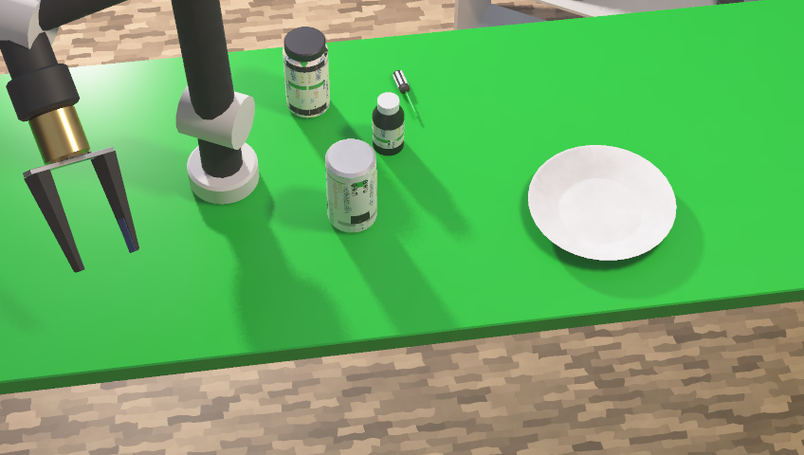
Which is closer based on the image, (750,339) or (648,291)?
(648,291)

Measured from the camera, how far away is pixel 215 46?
1810 millimetres

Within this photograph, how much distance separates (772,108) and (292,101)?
68.2 cm

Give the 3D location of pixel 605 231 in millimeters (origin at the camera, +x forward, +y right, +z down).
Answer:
(1994, 271, 6)

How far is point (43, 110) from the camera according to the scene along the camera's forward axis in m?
1.708

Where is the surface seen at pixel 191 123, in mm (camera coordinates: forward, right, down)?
(1923, -271, -133)

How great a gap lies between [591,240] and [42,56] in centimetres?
74.6

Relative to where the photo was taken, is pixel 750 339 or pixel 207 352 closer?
pixel 207 352

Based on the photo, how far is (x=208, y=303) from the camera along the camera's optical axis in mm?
1923

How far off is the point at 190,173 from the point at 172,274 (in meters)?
0.147

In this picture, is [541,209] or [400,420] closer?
[541,209]

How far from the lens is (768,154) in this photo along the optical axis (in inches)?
82.09

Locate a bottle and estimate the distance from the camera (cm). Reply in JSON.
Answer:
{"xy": [388, 125], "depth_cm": 202.8}

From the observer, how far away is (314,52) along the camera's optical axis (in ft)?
6.629

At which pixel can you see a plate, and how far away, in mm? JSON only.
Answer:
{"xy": [602, 202], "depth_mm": 2025}

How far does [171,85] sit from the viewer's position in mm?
2156

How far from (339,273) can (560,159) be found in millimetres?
348

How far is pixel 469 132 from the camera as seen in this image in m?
2.106

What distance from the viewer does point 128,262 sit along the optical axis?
77.28 inches
